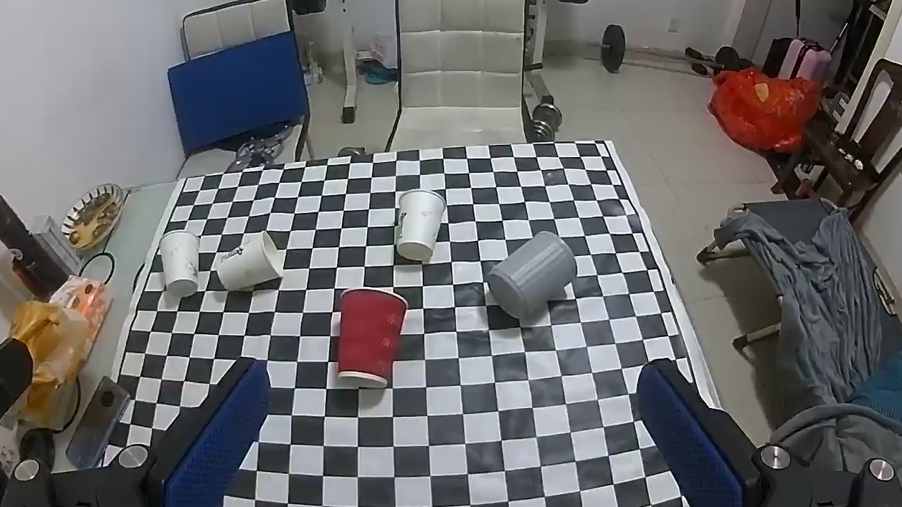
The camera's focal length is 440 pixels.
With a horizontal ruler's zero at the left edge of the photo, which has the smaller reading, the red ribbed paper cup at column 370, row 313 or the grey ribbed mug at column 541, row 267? The red ribbed paper cup.
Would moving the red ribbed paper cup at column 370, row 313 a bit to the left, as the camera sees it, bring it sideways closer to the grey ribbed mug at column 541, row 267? No.
